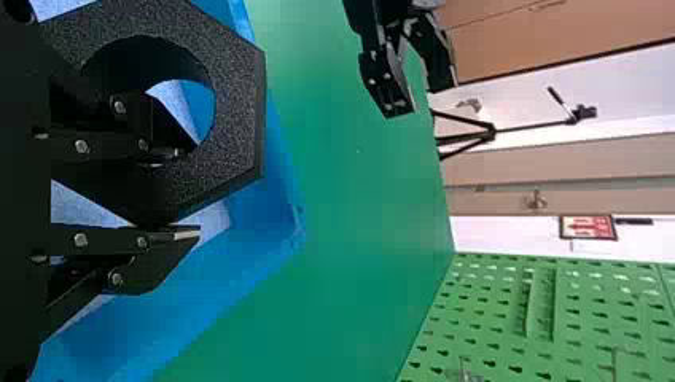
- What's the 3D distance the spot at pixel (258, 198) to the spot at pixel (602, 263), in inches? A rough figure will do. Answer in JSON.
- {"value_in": 38}
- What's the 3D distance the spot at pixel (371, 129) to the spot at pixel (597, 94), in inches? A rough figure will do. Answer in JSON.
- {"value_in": 85}
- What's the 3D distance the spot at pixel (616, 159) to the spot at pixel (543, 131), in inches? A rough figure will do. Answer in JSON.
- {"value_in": 23}
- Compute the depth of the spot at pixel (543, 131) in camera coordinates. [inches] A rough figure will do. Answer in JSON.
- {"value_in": 86}
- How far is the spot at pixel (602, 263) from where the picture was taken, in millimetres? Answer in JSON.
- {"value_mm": 899}
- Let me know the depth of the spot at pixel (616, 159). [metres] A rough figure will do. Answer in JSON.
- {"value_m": 1.66}
